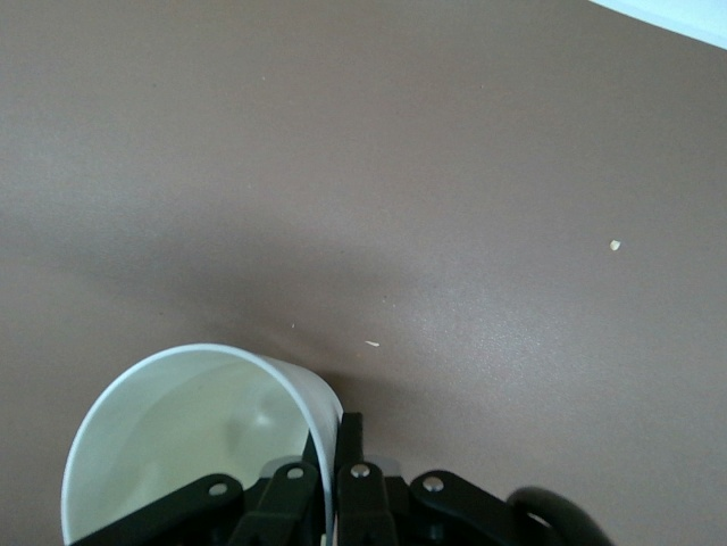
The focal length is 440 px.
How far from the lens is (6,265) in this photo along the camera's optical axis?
0.702ft

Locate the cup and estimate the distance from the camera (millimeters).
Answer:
(194, 432), 181 millimeters

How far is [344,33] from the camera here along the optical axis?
0.220 metres

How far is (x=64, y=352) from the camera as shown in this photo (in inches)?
8.29

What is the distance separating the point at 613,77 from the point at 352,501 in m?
0.228

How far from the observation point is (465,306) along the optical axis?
21.0cm

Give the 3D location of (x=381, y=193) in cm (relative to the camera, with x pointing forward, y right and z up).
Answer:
(21.4, 0.7, 3.9)

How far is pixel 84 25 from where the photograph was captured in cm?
22.2

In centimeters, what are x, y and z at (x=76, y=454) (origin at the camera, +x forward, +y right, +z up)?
(13.2, -8.8, -5.4)

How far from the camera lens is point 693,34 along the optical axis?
0.718 feet

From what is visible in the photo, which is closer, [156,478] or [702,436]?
[156,478]

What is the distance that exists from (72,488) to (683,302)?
0.257m

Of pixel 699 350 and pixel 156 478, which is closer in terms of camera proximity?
pixel 156 478

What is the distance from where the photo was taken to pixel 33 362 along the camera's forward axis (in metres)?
0.210

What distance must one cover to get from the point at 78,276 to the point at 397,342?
0.519 ft

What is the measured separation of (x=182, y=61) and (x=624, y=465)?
0.291 m

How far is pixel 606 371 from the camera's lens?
20.7 centimetres
